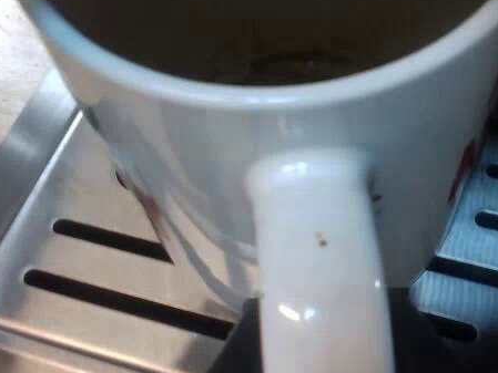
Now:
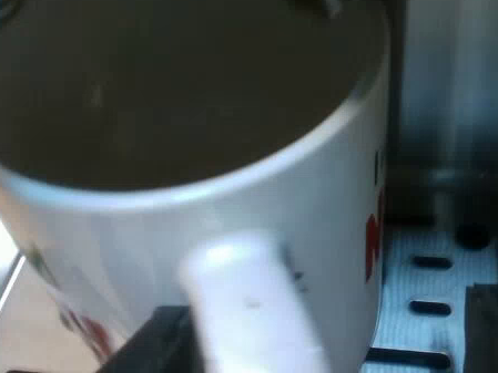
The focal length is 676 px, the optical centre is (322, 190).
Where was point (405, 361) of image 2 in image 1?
[464, 275]
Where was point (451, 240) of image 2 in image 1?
out of view
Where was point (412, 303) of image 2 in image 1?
[479, 215]
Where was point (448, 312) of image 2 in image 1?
out of view
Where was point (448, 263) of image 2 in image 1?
out of view
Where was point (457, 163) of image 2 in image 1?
out of view
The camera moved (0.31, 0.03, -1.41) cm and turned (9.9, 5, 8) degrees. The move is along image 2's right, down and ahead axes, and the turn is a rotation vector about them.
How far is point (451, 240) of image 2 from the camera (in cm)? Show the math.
Same point in image 1: out of view, so can't triangulate
Estimated depth ≈ 21.1 cm
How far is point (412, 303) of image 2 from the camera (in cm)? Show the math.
Same point in image 1: (479, 215)
Lens distortion: small
With the camera's turn undone = (479, 215) rotated by (-9.9, -5, -8) degrees = (430, 314)
Disparity in x = 430 - 412 = 18 px
Pixels from centre = 430 - 322 = 108 px
Depth = (focal length · move right - pixels from centre · move ahead) / disparity = (676 · 0.31 - 108 · (-1.41)) / 18 = (209.56 - (-152.28)) / 18 = 361.84 / 18 = 20.1 cm
